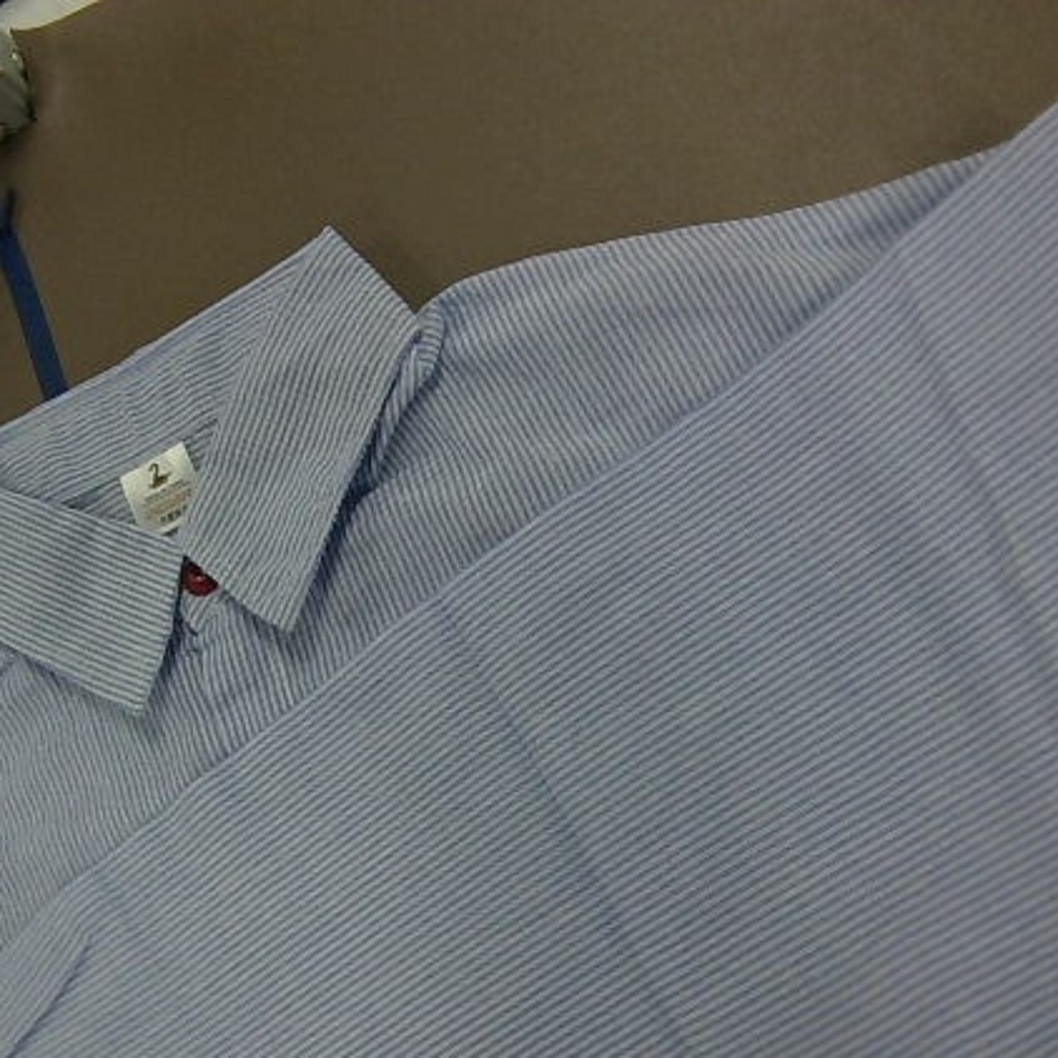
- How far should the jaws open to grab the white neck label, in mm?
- about 24 mm
